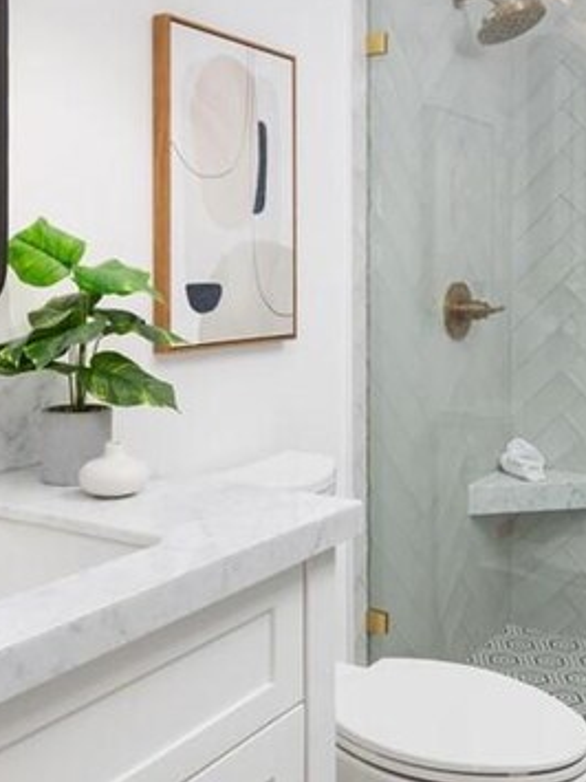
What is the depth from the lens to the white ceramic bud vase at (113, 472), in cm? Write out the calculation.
Edge pixels: (77, 476), (149, 476)
Physical size parallel to the image plane ≈ 9.3 cm
Size in the image = 149 − 77 = 72 px
Focal length ≈ 980 px
Depth = focal length × physical size / size in the image = 980 × 9.3 / 72 = 126.6 cm
